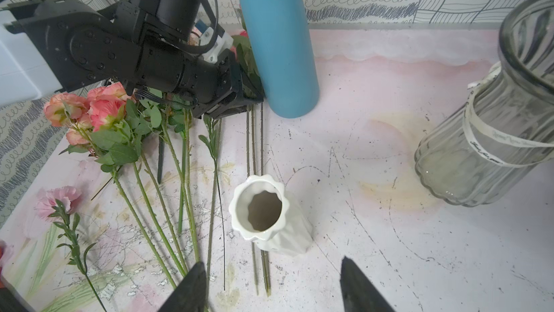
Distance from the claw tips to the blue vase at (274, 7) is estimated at 25 centimeters.
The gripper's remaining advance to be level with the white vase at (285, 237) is 8 centimeters.
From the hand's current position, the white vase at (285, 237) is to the right.
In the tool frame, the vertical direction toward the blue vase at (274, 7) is up.
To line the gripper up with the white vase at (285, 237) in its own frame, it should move 1 centimeter to the right and 7 centimeters down.
